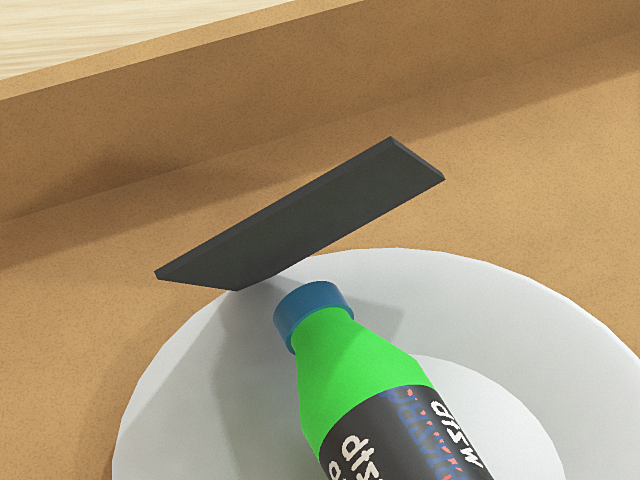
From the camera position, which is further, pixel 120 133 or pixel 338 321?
pixel 120 133

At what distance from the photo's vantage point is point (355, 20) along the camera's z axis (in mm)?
648

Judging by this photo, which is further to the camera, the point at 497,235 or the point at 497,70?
the point at 497,70

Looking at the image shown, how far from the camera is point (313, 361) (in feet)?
1.745

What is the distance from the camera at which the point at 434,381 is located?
0.584 meters

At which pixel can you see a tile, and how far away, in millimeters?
[306, 219], 534 millimeters

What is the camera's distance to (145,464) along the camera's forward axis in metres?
0.541

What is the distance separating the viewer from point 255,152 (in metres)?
0.676

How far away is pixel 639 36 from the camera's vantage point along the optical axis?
2.436 feet

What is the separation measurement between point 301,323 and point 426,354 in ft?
0.227

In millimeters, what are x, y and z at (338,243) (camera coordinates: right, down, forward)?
(8, 2, 639)

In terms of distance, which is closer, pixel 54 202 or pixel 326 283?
pixel 326 283

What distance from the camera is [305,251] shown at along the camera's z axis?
0.587m

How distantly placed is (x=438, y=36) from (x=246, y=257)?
19.2 cm

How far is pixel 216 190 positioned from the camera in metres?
0.658

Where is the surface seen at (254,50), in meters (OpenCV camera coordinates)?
(-0.029, -0.085, 0.634)

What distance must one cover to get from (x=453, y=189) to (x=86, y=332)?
0.186 meters

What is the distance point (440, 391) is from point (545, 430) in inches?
1.79
